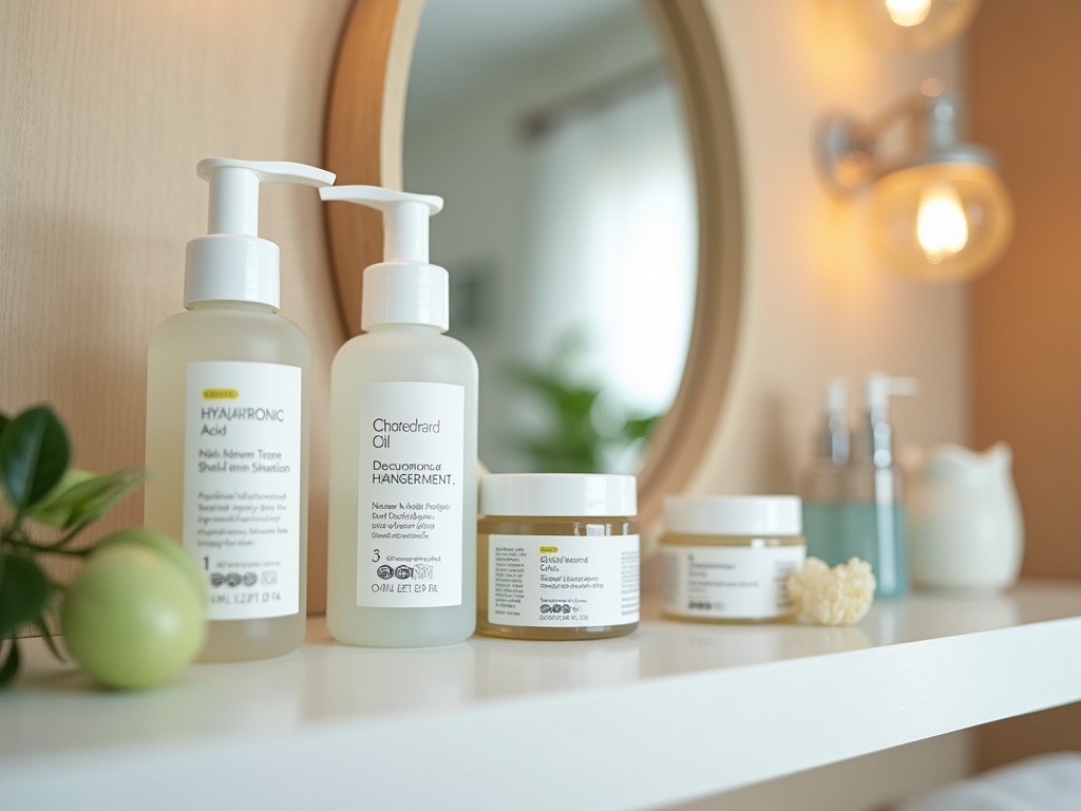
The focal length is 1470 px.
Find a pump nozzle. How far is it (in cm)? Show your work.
Pixel: (239, 232)
Edges: (216, 300), (264, 162)
Size in the image = sqrt((264 - 216)^2 + (300 - 162)^2) = 146 px
Actual size ≈ 5.9 cm
Distance from the camera = focal length * actual size / size in the image = 1470 * 5.9 / 146 = 59.4 cm
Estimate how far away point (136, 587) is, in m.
0.494
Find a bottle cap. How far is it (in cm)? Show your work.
Pixel: (557, 494)
Edges: (480, 494), (637, 495)
Size in the image = sqrt((637 - 480)^2 + (495 - 494)^2) = 157 px
Actual size ≈ 6.8 cm
Distance from the camera = focal length * actual size / size in the image = 1470 * 6.8 / 157 = 63.7 cm
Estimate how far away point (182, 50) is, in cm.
67.4
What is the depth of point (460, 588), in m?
0.616
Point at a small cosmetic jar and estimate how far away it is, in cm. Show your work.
Pixel: (556, 555)
Edges: (544, 638), (572, 474)
Size in the image = sqrt((572 - 544)^2 + (638 - 474)^2) = 166 px
Actual size ≈ 7.2 cm
Distance from the camera = focal length * actual size / size in the image = 1470 * 7.2 / 166 = 63.8 cm
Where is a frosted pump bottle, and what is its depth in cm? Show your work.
Pixel: (234, 421)
Edges: (222, 158), (239, 660)
Size in the image = sqrt((239 - 222)^2 + (660 - 158)^2) = 502 px
Actual size ≈ 19.7 cm
Distance from the camera = focal length * actual size / size in the image = 1470 * 19.7 / 502 = 57.7 cm
